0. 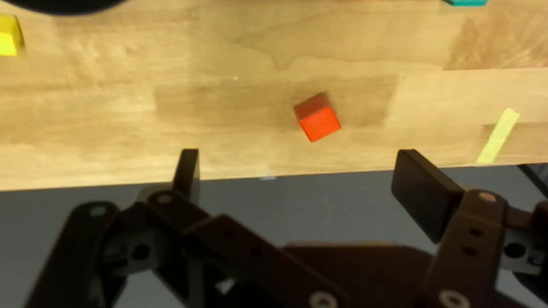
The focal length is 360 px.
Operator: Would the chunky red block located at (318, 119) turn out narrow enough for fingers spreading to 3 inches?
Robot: yes
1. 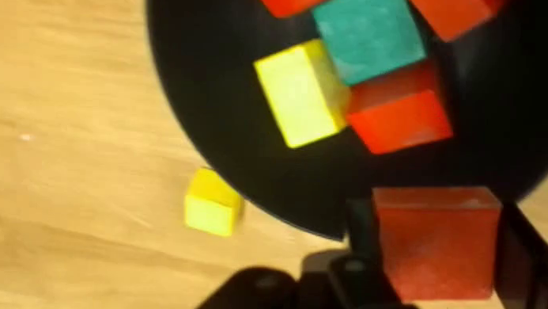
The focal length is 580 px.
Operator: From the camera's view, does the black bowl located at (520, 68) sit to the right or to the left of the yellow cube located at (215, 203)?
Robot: right
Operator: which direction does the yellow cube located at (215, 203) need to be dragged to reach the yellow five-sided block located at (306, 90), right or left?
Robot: right
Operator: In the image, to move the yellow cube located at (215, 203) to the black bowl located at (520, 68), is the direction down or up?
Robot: up
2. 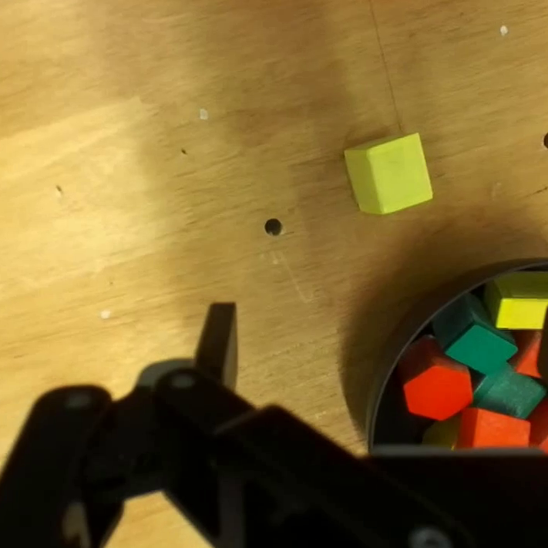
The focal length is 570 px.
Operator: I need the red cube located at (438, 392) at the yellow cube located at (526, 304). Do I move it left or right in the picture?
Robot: right
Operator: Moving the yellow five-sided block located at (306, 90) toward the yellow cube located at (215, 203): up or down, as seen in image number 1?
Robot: down
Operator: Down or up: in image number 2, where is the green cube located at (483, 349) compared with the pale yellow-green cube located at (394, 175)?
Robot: down
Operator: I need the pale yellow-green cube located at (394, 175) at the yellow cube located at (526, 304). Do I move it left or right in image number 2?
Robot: right
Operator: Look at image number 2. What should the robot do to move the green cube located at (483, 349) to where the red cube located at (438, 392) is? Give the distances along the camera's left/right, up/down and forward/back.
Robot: left 0.9 inches / down 0.9 inches / forward 0.1 inches
